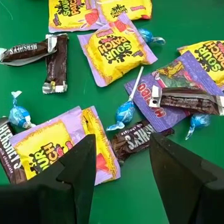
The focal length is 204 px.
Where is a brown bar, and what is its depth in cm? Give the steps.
Location: (135, 140)
Edges: (114, 152), (152, 127)
Size in the image = √((152 - 114)² + (152 - 127)²) = 45 px
True size ≈ 4.8 cm
Distance = focal length × true size / size in the image = 204 × 4.8 / 45 = 21.8 cm
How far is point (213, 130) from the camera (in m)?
0.225
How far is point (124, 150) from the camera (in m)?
0.200
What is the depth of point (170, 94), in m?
0.220
